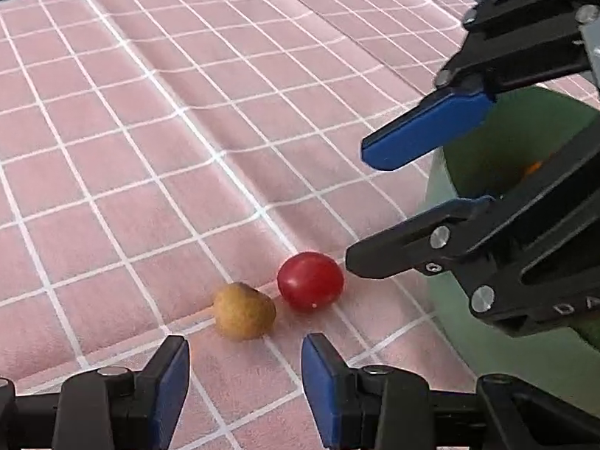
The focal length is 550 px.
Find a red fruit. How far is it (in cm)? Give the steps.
Location: (309, 281)
Edge pixels: (297, 254), (323, 306)
Apparent span = √((323 − 297)² + (306 − 254)²) = 58 px
True span ≈ 2.6 cm
Depth = focal length × true span ÷ apparent span = 550 × 2.6 ÷ 58 = 24.7 cm
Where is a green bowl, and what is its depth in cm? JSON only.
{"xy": [531, 121], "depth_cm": 28.8}
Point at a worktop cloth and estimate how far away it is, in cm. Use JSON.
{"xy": [31, 188], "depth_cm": 27.5}
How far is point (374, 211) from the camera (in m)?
0.302
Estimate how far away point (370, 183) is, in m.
0.320
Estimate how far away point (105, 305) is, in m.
0.234
